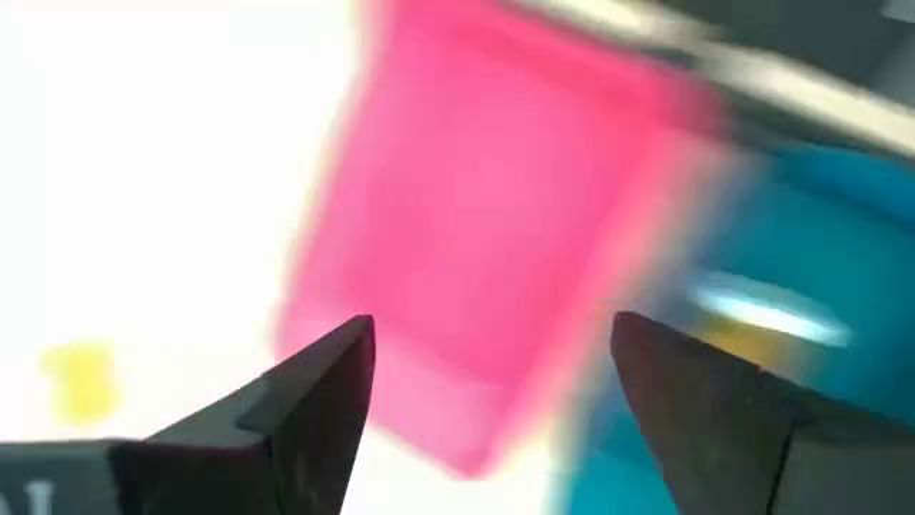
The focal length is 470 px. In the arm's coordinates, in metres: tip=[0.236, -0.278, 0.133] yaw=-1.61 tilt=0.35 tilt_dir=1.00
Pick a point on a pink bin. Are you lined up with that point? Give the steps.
Pink bin: pixel (493, 386)
Where the gripper would land: (557, 248)
Gap right in the picture ≈ -0.033 m
Gap up in the picture ≈ -0.081 m
Picture right, in the arm's axes = (cos(yaw), sin(yaw)) = (cos(-1.61), sin(-1.61)) = (-0.039, -0.999)
Picture up, in the arm's axes = (-sin(yaw), cos(yaw)) = (0.999, -0.039)
Move = gap right × picture right + gap up × picture up = -0.033 × (-0.039, -0.999) + (-0.081) × (0.999, -0.039) = (-0.080, 0.036) m
New position = tip + move = (0.236, -0.278) + (-0.080, 0.036) = (0.156, -0.242) m
Length of the move = √((-0.080)² + 0.036²) = 0.088 m
Lined up (within 0.02 m)? 0.088 ≥ 0.02, so no
